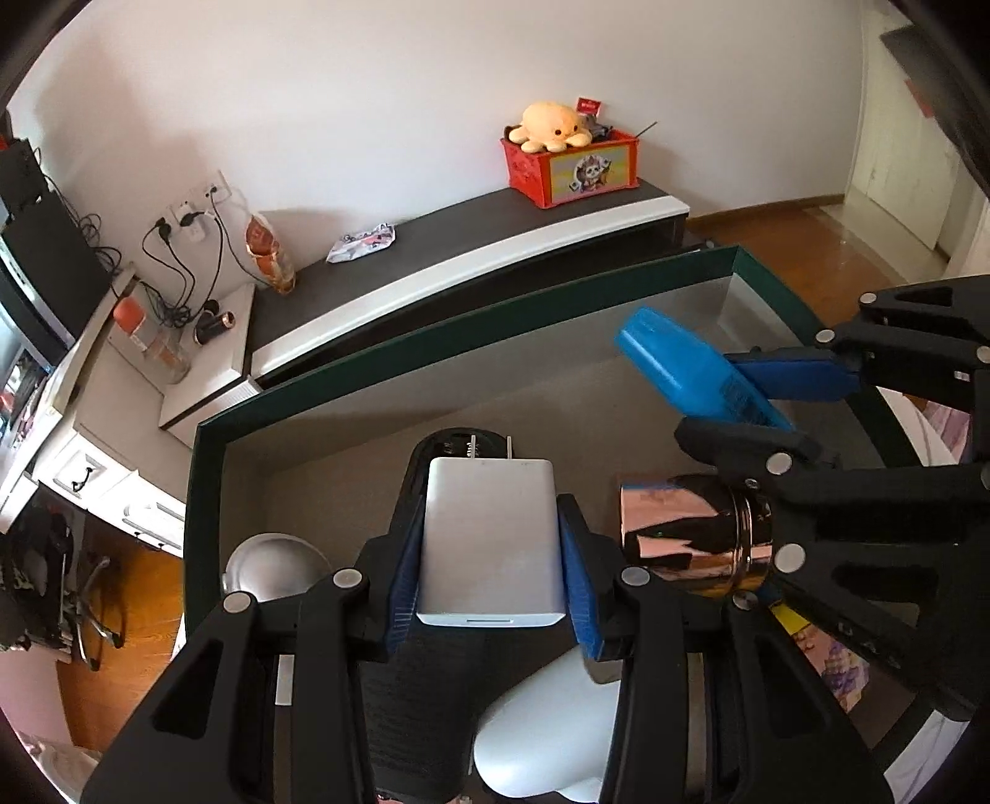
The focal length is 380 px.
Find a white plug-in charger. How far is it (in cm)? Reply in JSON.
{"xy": [492, 535], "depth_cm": 9.6}
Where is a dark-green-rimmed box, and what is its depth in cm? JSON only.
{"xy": [396, 365], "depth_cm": 15.2}
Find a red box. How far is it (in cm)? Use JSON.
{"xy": [573, 167], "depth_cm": 80.6}
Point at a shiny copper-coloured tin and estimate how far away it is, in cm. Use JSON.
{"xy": [687, 535], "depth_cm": 9.4}
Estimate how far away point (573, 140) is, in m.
0.745
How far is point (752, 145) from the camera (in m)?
1.071
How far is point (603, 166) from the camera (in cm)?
82.3
